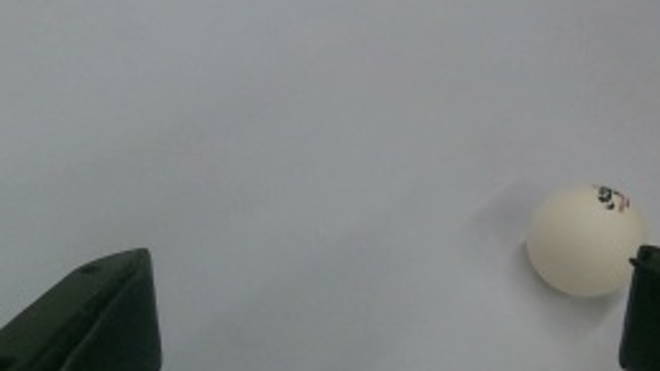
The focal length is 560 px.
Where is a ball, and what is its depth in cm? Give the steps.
Pixel: (589, 241)
Endpoints: (560, 289), (608, 187)
Size in the image = sqrt((608 - 560)**2 + (289 - 187)**2) = 113 px
Actual size ~ 3.8 cm
Depth = focal length * actual size / size in the image = 560 * 3.8 / 113 = 18.8 cm
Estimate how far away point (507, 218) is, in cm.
22.1
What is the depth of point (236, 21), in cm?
25.7
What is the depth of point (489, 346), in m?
0.190
